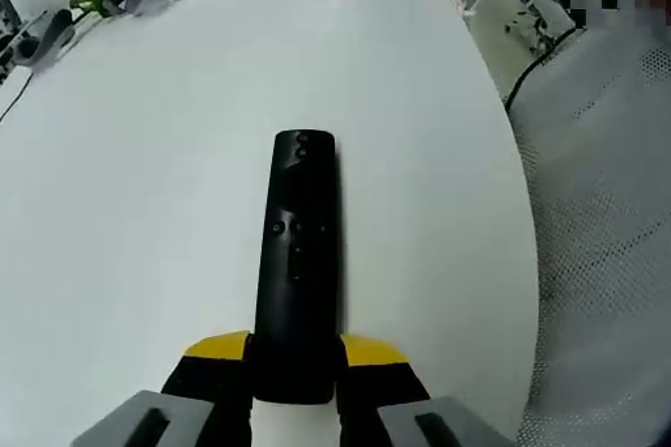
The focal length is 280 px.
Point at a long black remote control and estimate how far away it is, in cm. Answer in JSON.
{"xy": [292, 348], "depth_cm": 10.2}
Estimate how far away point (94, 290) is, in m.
0.141
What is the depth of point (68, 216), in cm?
16.8
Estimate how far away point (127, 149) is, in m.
0.191
